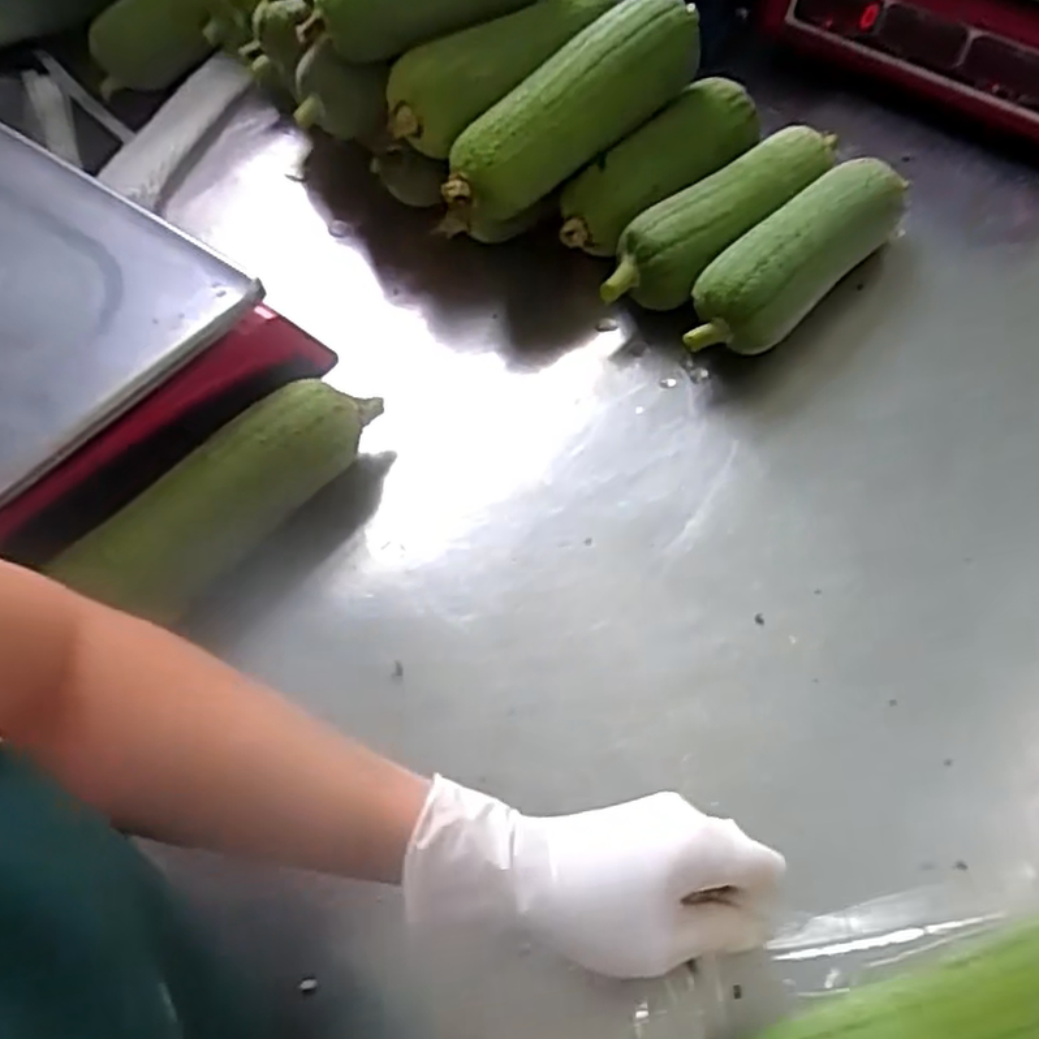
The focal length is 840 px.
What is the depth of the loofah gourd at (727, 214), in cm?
58.9
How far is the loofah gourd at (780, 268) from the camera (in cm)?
56.7
